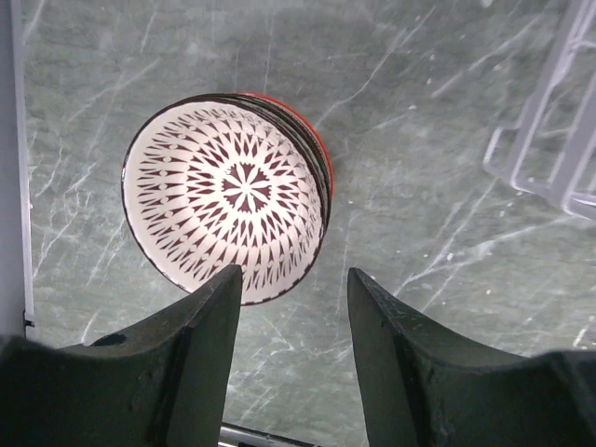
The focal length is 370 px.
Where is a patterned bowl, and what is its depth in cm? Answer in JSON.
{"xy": [228, 172], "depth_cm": 23.2}
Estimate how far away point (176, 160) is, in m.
0.219
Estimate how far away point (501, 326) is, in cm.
32.2
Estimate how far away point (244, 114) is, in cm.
17.6
